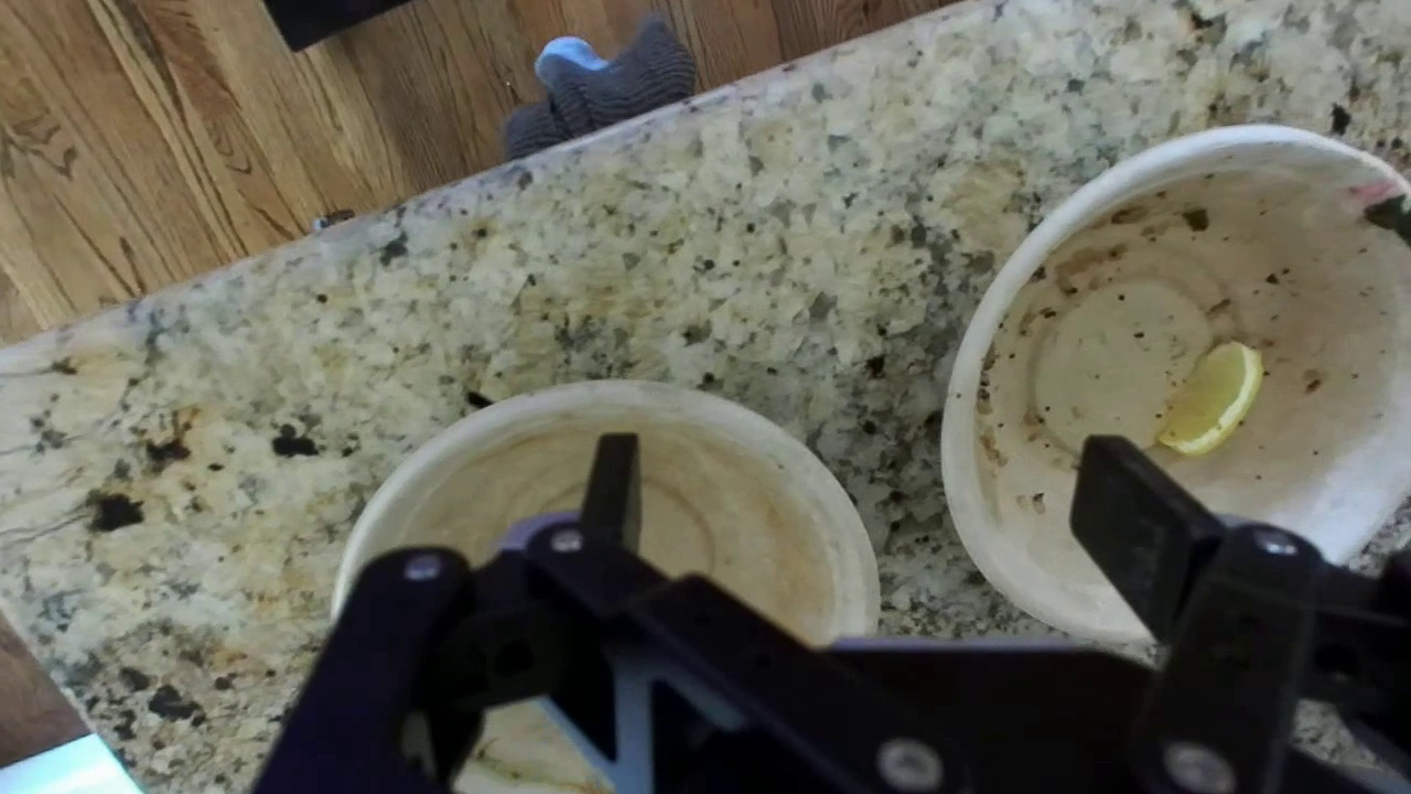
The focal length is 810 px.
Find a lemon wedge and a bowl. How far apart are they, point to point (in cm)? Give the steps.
Lemon wedge: at (1207, 409), depth ≈ 35.6 cm
Bowl: at (1237, 235), depth ≈ 33.7 cm
Difference across the image ≈ 7.3 cm
Depth difference = 35.6 - 33.7 = 1.9 cm
Distance = √(difference across the image² + depth difference²) = √(7.3² + 1.9²) = 7.5 cm
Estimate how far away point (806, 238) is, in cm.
33.0
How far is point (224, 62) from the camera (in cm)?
110.3
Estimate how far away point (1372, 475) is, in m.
0.334
